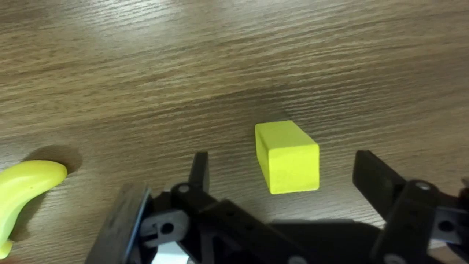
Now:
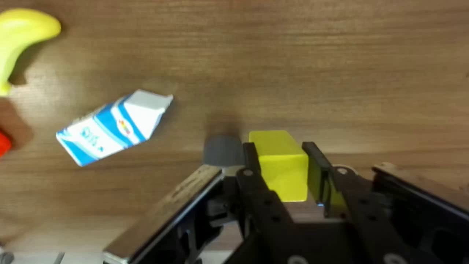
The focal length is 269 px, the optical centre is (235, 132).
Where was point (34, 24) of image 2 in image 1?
[37, 177]
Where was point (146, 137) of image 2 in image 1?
out of view
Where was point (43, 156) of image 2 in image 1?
out of view
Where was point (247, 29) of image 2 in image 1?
hidden
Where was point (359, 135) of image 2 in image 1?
hidden
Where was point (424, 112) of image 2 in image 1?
out of view
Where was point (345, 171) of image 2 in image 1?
on the gripper
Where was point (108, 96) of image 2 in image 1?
hidden
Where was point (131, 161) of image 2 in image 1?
out of view
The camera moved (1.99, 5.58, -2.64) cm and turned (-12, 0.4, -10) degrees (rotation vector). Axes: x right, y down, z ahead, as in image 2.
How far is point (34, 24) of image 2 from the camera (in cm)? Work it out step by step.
Match in image 1: (37, 177)
Lens distortion: small
Corrected for the turn = (37, 177) rotated by (12, -0.4, 10) degrees = (34, 85)
Disparity in y = 85 − 24 = 61 px
Pixels from centre = 85 − 132 = -47 px
Depth = (focal length × move down − pixels from centre × move ahead) ÷ disparity = (269 × 5.58 − (-47) × (-2.64)) ÷ 61 = (1501.02 − 124.08) ÷ 61 = 1376.94 ÷ 61 = 22.6 cm
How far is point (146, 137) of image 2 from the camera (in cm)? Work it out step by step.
Match in image 1: out of view, so can't triangulate
Depth by eye ≈ 24.3 cm
